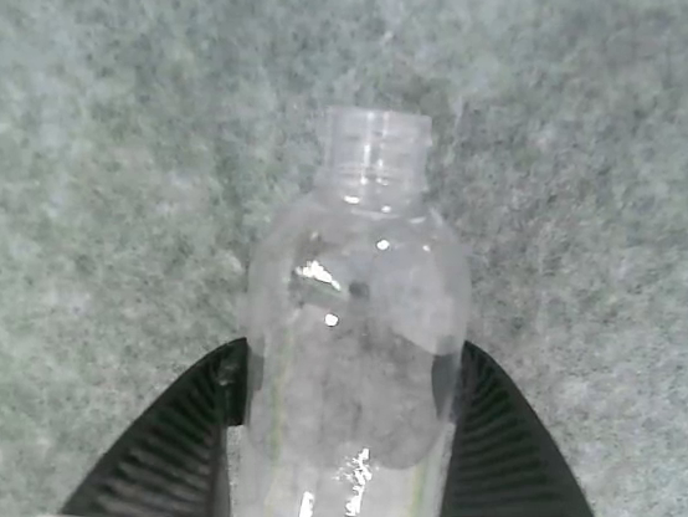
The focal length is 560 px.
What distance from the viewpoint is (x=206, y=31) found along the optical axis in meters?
0.106

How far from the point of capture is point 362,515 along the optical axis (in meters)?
0.137

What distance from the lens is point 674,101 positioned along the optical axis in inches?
4.76

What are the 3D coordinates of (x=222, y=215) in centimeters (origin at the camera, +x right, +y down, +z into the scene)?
(-2.5, -0.9, 11.8)

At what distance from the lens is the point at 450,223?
0.407ft

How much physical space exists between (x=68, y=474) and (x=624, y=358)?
138mm

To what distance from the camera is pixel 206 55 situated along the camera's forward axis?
4.21 inches

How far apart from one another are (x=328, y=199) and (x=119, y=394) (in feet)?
0.215

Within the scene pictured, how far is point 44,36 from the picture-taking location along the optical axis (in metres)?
0.103

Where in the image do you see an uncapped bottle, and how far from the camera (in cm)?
(358,254), 11.8 cm

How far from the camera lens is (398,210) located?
0.118 metres

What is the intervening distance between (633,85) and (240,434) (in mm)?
114

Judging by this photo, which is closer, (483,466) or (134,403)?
(483,466)

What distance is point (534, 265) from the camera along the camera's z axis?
130mm

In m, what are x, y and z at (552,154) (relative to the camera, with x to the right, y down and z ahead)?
(0.044, -0.022, 0.122)

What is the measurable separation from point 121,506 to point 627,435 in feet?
0.421
